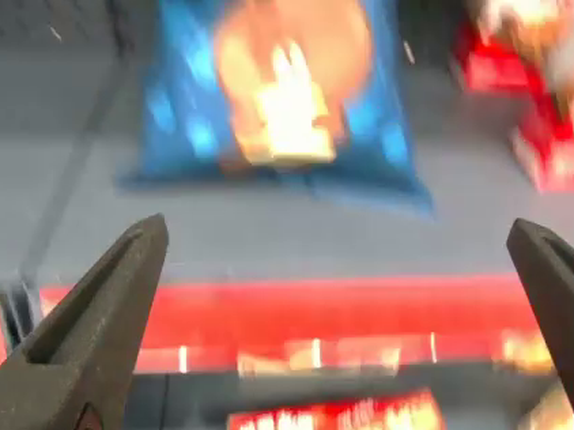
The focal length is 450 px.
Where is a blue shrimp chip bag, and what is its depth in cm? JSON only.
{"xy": [274, 102], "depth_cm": 24.6}
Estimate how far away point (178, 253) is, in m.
0.253
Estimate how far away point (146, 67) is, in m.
0.410
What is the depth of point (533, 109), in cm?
33.8
